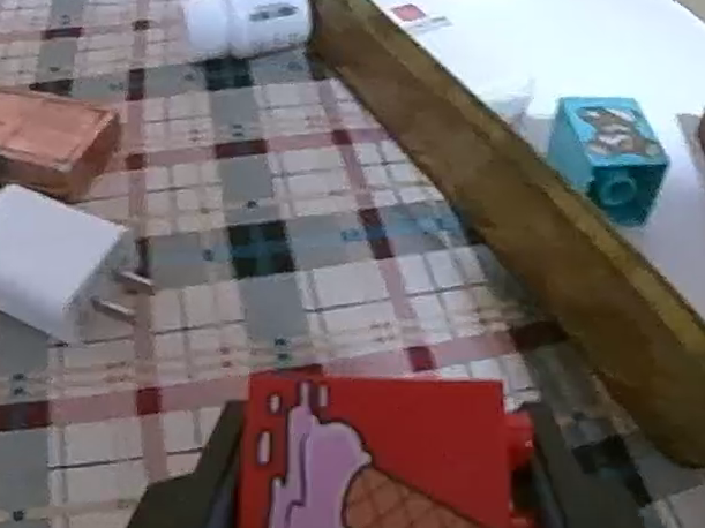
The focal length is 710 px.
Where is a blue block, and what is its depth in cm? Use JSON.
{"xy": [607, 150], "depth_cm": 22.9}
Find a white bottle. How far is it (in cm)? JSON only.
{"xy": [261, 15], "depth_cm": 29.4}
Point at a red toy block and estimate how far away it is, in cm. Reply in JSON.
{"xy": [369, 483], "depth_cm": 9.3}
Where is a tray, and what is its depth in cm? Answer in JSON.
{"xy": [665, 307], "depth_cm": 17.6}
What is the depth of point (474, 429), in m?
0.10
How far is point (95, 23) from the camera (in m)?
0.33
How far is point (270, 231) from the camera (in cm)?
24.5
